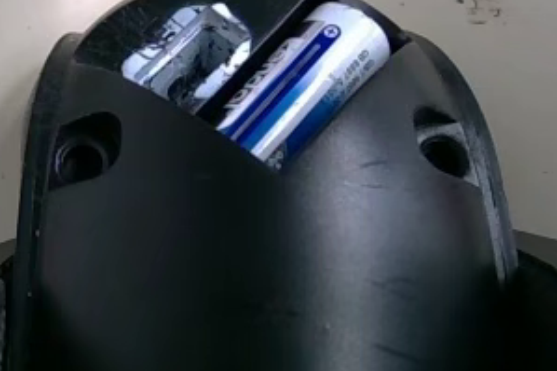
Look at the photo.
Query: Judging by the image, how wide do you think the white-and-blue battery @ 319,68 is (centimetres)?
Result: Maybe 1.1 cm.
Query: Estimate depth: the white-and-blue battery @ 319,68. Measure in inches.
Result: The white-and-blue battery @ 319,68 sits about 3.6 in away.
